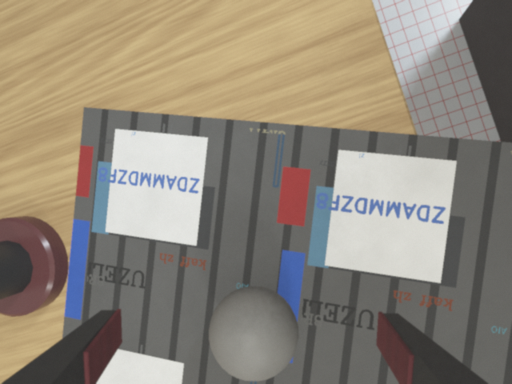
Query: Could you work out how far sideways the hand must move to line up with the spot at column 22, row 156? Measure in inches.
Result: left 8.5 inches
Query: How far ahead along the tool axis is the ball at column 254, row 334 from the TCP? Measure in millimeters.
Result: 117 millimeters
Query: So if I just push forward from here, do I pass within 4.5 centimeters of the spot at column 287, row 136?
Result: no
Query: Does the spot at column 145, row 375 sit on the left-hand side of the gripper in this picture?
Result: yes
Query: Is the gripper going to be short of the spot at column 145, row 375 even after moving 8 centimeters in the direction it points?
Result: yes
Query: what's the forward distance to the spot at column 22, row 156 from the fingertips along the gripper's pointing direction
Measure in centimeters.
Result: 24.6 centimeters
